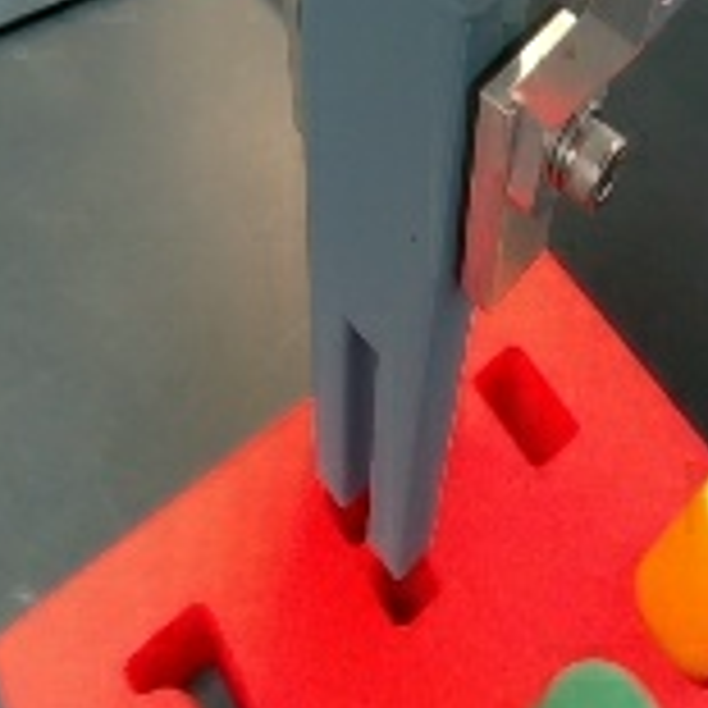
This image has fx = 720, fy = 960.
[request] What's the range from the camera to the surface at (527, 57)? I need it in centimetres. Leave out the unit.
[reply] 10.6
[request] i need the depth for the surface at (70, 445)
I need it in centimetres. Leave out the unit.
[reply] 29.7
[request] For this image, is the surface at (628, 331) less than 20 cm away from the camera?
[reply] no
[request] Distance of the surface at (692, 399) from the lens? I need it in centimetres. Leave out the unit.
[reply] 32.1
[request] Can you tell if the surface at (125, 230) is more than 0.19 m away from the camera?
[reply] yes
